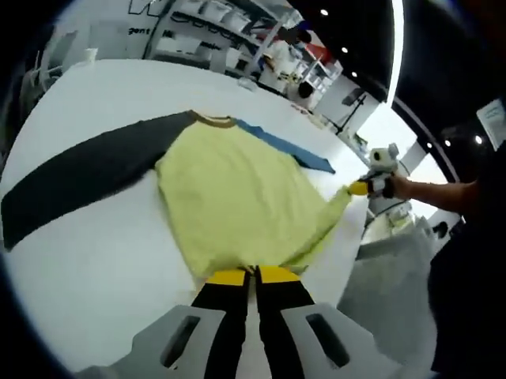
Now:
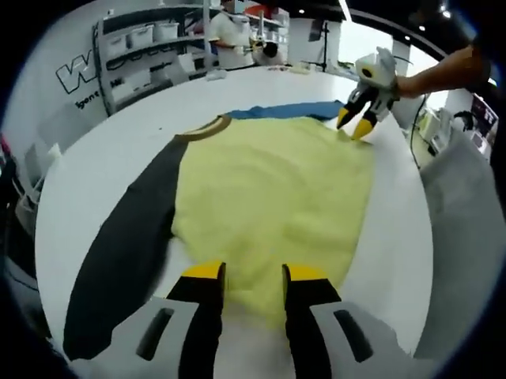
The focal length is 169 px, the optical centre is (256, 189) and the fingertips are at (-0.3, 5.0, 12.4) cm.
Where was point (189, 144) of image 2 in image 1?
[196, 122]
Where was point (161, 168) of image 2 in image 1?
[169, 124]
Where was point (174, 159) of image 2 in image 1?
[181, 124]
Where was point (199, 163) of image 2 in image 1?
[196, 138]
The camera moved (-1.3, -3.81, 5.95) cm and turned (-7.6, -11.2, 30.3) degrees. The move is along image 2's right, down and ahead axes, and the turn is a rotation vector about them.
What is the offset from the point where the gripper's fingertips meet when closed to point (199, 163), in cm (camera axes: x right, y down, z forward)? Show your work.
Same point in image 1: (196, 138)
Lens distortion: small
With the camera's turn undone = (196, 138) rotated by (7.6, 11.2, -30.3) degrees = (206, 146)
Parallax in y = 146 - 163 = -17 px
Pixels from centre = 146 - 189 = -43 px
Depth = (focal length * move down - pixels from centre * move ahead) / parallax = (169 * (-3.81) - (-43) * 5.95) / (-17) = (-643.89 - (-255.85)) / (-17) = -388.04 / (-17) = 22.8 cm
Right of the camera: about -8.1 cm
Down from the camera: about -3.7 cm
Offset = (right, down, depth) - fingertips = (-8.1, -3.7, 22.8) - (-0.3, 5.0, 12.4) = (-7.8, -8.7, 10.4) cm
Would the fingertips close on that exact spot? no
